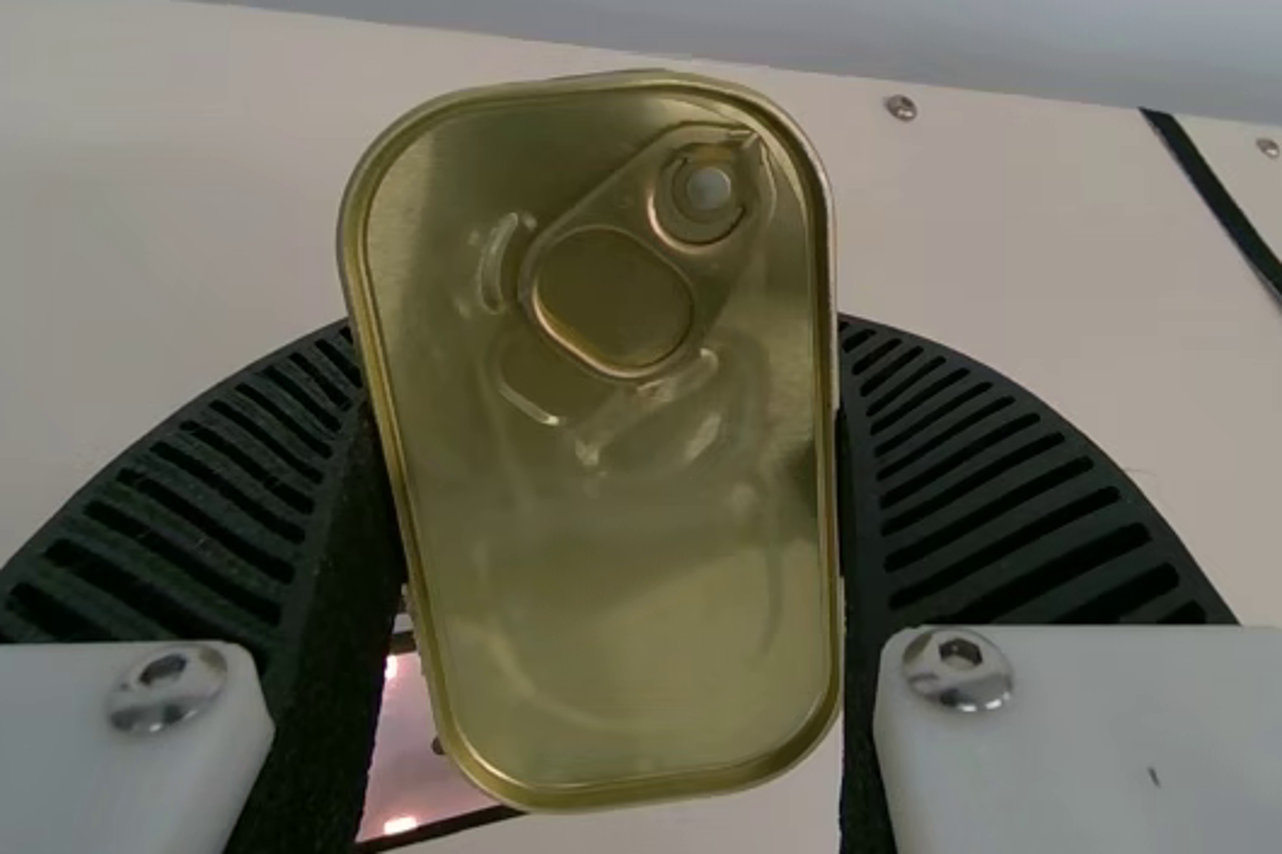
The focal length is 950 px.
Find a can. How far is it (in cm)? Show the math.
Position in the image: (586, 262)
Endpoints: (389, 463), (834, 416)
Size in pixels = √((834 − 389)² + (463 − 416)²) = 447 px
Actual size ≈ 5.1 cm
Distance = focal length × actual size / size in pixels = 950 × 5.1 / 447 = 10.8 cm
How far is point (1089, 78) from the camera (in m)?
0.518
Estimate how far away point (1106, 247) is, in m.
0.401
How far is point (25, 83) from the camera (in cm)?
25.6
